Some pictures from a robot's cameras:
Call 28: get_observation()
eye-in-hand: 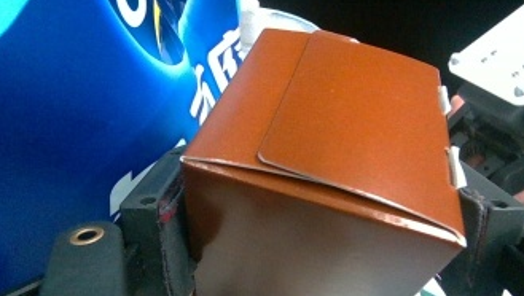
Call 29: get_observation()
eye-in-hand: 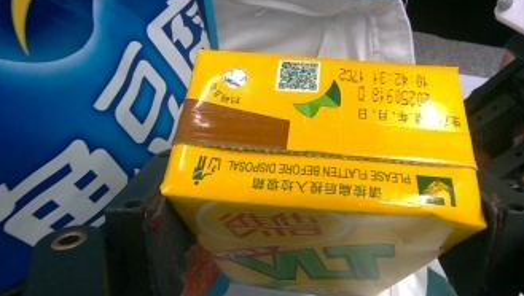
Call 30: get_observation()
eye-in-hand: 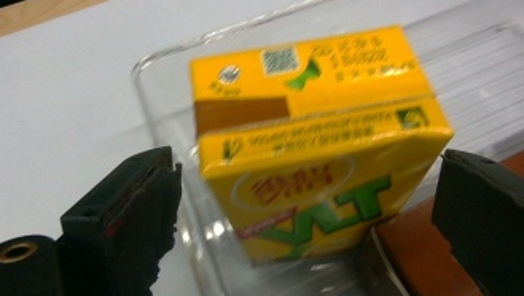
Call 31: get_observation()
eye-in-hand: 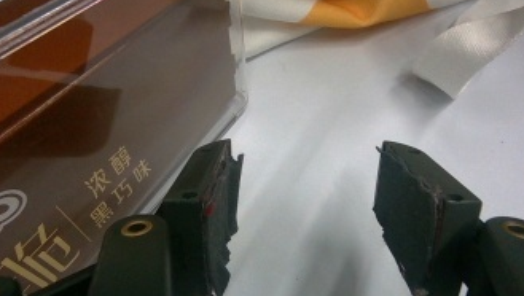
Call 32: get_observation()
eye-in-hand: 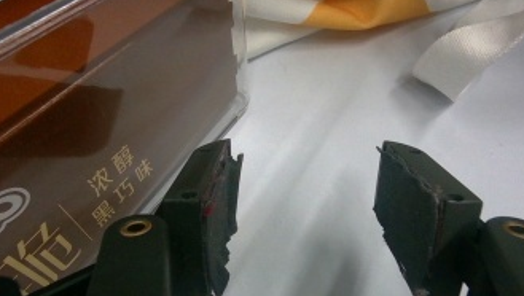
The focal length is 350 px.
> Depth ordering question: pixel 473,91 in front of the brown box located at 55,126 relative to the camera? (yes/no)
no
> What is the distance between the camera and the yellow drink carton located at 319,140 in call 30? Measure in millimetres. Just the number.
83
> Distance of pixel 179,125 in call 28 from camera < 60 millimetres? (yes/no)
no
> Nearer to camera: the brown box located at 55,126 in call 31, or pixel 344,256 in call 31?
brown box located at 55,126 in call 31
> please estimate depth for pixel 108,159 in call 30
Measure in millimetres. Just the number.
226
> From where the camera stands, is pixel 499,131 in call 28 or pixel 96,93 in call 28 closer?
pixel 96,93 in call 28
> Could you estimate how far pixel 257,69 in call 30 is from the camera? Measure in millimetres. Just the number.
95
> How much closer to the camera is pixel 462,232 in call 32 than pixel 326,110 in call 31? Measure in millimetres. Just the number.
90
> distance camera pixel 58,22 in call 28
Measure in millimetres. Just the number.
63
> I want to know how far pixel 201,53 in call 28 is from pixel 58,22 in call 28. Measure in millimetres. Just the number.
76
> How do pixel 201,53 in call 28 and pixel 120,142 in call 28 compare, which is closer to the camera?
pixel 120,142 in call 28
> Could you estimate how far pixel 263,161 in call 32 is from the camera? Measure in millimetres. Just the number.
142
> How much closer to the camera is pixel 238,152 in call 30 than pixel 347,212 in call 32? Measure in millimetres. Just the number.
43
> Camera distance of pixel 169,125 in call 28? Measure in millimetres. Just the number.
101
